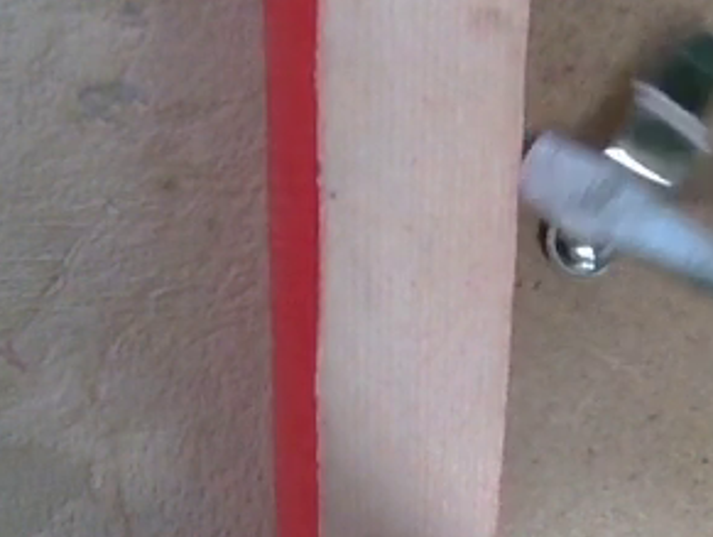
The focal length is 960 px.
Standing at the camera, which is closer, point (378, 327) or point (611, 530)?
point (378, 327)

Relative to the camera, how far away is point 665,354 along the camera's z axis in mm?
94

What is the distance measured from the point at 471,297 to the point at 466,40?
0.019 metres

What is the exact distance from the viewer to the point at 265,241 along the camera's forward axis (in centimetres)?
8.9

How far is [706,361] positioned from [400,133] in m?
0.045

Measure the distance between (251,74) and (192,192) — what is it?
1.1 centimetres

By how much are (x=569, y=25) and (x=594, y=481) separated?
0.145ft

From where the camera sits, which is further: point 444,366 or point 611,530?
point 611,530

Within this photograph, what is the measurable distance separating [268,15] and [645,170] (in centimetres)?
3.6

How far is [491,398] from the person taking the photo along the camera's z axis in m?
0.077

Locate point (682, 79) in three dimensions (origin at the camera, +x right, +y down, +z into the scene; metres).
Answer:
(0.029, -0.017, 0.086)

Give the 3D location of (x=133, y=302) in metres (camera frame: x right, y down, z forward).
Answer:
(-0.020, 0.003, 0.087)

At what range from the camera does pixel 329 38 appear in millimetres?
68

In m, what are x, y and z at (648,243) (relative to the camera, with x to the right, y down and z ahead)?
(0.027, -0.002, 0.087)

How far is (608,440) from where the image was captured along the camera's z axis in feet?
0.311

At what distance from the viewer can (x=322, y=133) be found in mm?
70

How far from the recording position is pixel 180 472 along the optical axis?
0.092 metres

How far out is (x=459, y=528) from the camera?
7.9cm

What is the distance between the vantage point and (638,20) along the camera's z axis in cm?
8.4
